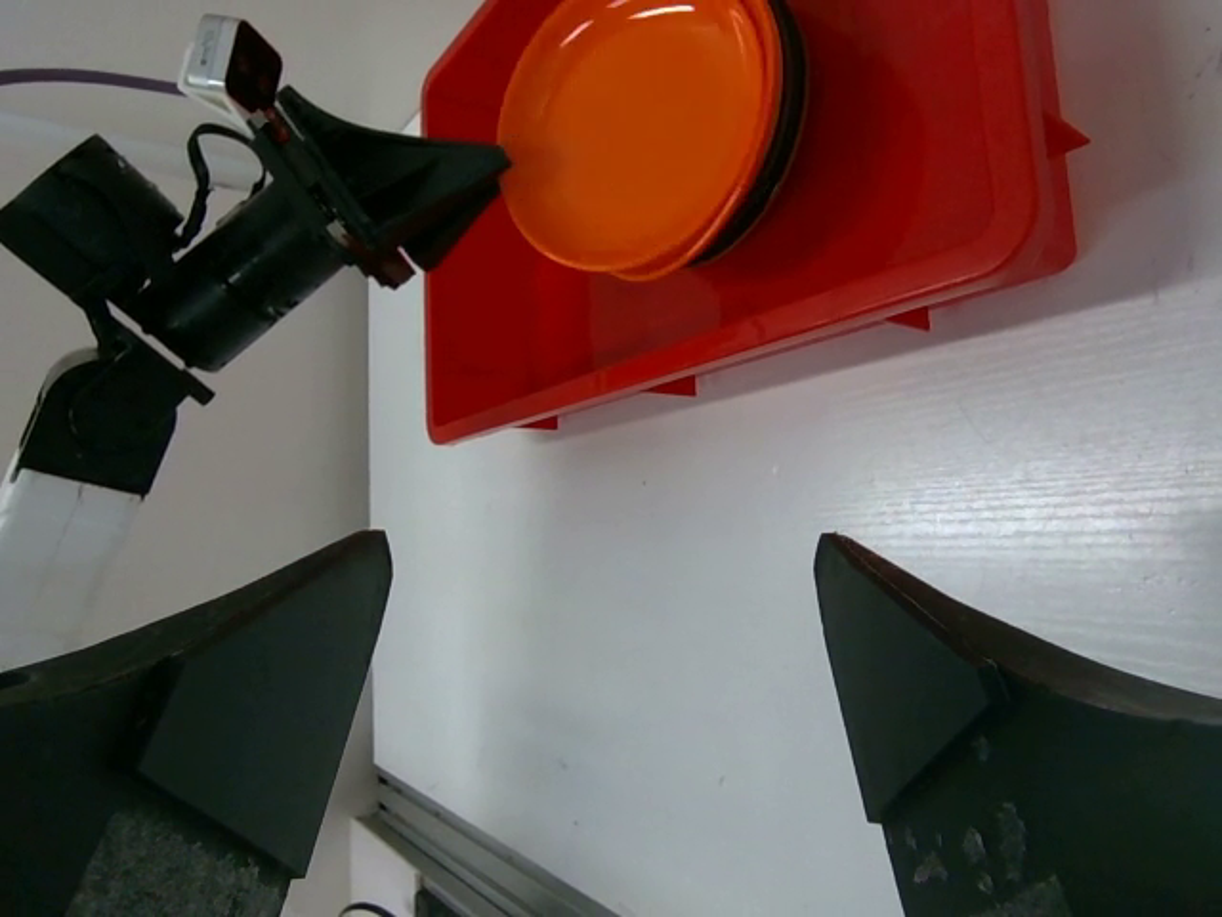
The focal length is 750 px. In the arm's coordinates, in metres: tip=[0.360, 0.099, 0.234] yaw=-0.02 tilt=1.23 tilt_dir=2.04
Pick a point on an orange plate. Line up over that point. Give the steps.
Orange plate: pixel (638, 115)
Where the gripper would land: (1074, 544)
Gap right in the picture ≈ -0.174 m
Gap up in the picture ≈ 0.227 m
Picture right, in the arm's axes = (cos(yaw), sin(yaw)) = (cos(-0.02), sin(-0.02)) = (1.000, -0.020)
Picture up, in the arm's axes = (-sin(yaw), cos(yaw)) = (0.020, 1.000)
Move = gap right · picture right + gap up · picture up = -0.174 · (1.000, -0.020) + 0.227 · (0.020, 1.000) = (-0.169, 0.230) m
Goal = tip + move = (0.360, 0.099) + (-0.169, 0.230) = (0.191, 0.329) m
Distance to move = √((-0.169)² + 0.230²) = 0.285 m
Lined up to begin with (within 0.02 m)? 0.285 ≥ 0.02, so no
